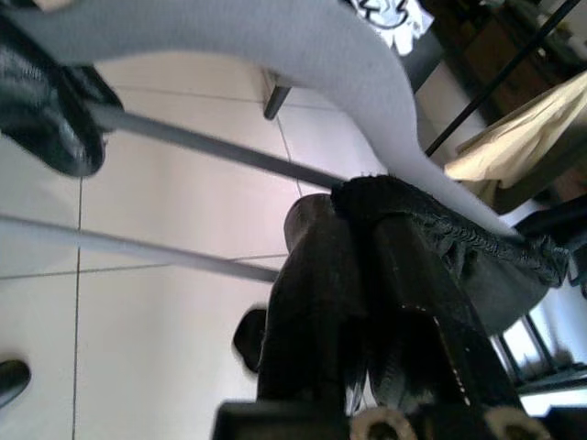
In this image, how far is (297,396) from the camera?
0.062m

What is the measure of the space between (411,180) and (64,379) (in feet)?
2.606

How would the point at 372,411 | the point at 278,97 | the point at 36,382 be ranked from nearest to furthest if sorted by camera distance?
1. the point at 372,411
2. the point at 36,382
3. the point at 278,97

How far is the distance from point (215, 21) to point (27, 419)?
80.9cm

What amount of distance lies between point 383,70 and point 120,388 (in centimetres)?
77.2

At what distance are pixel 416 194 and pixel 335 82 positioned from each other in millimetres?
32

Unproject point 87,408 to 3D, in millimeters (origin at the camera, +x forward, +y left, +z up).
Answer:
(648, 369, -355)

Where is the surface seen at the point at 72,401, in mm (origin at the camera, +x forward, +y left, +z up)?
(651, 397, -343)

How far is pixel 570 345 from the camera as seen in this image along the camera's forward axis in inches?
42.18

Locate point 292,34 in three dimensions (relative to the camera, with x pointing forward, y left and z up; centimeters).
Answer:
(7.4, 0.0, 3.6)

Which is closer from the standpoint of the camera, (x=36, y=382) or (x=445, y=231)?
(x=445, y=231)

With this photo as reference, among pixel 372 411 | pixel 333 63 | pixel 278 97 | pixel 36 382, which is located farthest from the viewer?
pixel 278 97

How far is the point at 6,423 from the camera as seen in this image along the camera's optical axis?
24.08 inches

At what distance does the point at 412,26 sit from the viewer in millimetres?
1017

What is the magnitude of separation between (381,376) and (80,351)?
2.589 feet

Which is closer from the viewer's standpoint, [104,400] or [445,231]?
[445,231]

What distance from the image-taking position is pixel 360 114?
8.5 centimetres

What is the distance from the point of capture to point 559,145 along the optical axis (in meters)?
0.750

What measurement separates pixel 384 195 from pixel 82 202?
0.918 metres

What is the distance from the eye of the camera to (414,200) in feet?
0.273

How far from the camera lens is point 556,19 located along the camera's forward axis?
0.811m

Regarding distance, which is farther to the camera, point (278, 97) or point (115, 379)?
point (278, 97)

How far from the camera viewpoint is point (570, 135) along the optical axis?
727 mm
